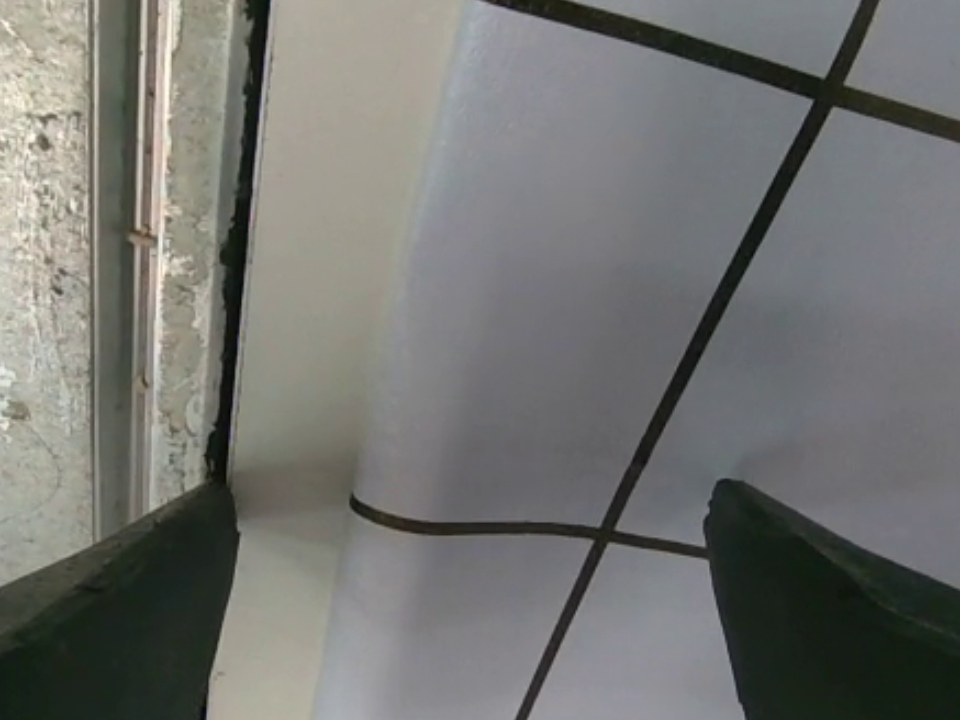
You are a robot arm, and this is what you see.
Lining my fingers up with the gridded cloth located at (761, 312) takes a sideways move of 47 millimeters to the right.
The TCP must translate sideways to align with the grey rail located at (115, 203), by 50 millimeters to the left.
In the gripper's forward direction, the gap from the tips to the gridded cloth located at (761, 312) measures 16 millimeters.
